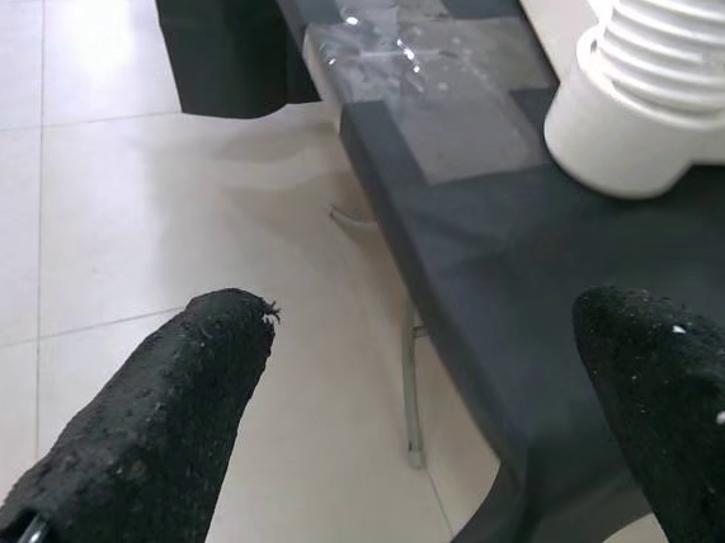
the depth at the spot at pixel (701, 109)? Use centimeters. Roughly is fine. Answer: 16
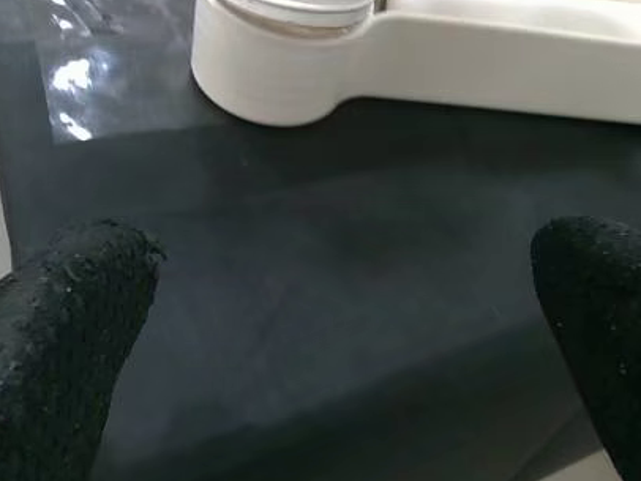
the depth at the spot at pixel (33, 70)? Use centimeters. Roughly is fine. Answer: 19
